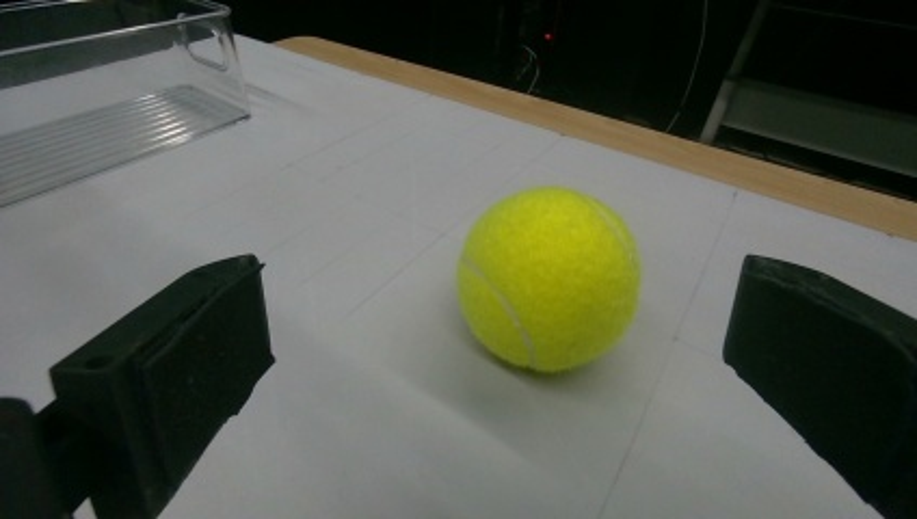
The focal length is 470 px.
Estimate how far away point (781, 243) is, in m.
0.25
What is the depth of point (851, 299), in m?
0.07
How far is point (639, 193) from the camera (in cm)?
28.4
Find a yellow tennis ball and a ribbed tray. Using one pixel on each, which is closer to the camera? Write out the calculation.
Yellow tennis ball: at (548, 264), depth ≈ 14.5 cm
Ribbed tray: at (65, 150), depth ≈ 26.0 cm
Depths: 14.5 < 26.0
Closer: yellow tennis ball
